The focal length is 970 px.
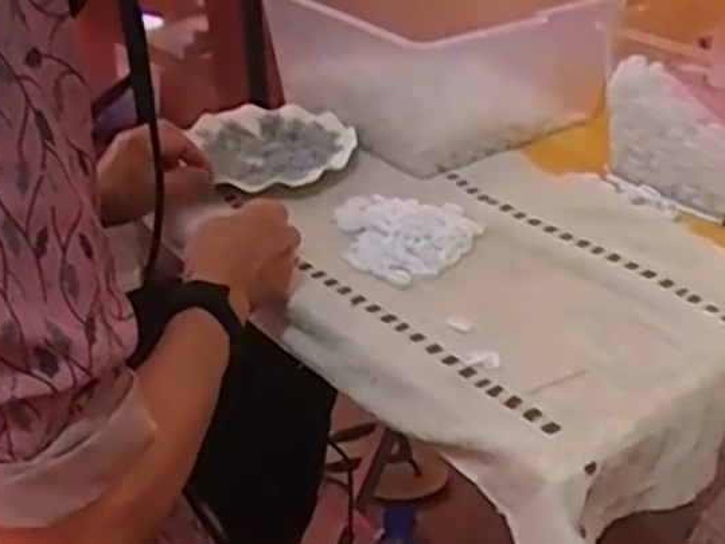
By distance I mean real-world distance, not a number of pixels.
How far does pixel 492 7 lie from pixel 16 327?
716 millimetres

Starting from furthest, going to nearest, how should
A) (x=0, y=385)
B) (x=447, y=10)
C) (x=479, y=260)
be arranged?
(x=447, y=10), (x=479, y=260), (x=0, y=385)

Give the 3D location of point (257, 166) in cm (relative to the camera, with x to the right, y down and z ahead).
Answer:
(-9.7, -9.7, 88.7)

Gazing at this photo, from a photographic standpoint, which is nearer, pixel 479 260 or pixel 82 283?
pixel 82 283

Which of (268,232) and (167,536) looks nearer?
(167,536)

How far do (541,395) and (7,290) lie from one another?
1.181 ft

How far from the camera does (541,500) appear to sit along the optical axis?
0.578 m

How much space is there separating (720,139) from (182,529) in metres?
0.508

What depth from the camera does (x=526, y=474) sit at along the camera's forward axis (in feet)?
1.930

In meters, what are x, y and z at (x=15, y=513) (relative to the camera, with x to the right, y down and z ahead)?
(-0.160, 0.111, 0.442)

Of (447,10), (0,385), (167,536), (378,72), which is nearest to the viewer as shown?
(0,385)

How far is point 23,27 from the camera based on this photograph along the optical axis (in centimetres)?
40.1

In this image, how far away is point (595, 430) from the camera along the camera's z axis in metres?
0.606

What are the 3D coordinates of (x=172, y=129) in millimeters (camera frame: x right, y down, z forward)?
(-156, -116, 789)

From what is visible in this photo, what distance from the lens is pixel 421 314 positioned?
708 millimetres

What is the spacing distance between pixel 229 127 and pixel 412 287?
292 millimetres

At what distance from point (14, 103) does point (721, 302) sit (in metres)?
0.524

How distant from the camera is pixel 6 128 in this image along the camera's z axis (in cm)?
39.3

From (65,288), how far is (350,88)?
1.767 ft

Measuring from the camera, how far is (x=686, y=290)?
72.7 cm

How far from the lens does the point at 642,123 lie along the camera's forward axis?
823 millimetres

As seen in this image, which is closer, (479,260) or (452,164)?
(479,260)

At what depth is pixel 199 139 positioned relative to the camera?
897 mm
